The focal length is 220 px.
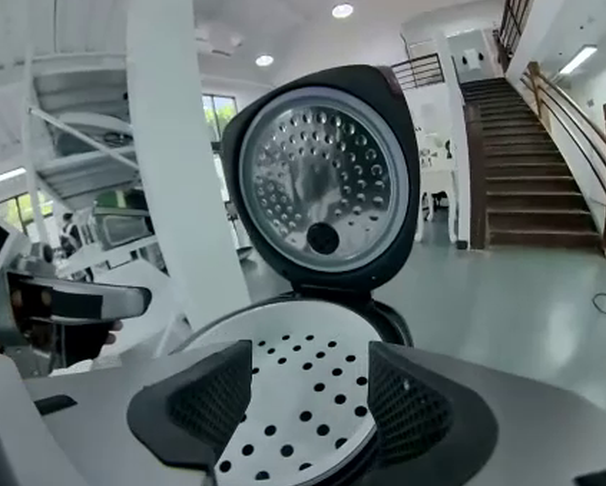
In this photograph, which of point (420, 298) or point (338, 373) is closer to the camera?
point (338, 373)

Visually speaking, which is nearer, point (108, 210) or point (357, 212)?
point (357, 212)

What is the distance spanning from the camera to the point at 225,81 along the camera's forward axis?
5.093 meters

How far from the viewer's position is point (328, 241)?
28.3 cm

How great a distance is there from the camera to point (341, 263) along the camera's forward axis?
0.281 m

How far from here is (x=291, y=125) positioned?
0.776 feet

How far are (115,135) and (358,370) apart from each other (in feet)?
4.043

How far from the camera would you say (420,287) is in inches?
59.61

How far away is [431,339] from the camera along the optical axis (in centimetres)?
104.9

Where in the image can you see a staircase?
[543,181]

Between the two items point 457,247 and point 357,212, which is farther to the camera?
point 457,247

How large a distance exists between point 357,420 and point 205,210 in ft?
2.688

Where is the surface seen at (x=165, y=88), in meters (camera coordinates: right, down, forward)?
(-0.511, -0.572, 0.616)

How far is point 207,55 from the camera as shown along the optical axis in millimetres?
4230

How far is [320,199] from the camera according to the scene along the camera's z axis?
26.4 cm

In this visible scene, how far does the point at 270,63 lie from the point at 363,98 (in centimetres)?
734.3

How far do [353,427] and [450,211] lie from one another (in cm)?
236.9

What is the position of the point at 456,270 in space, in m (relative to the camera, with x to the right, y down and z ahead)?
(1.271, 0.230, 1.566)

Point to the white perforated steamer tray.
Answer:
(295, 448)
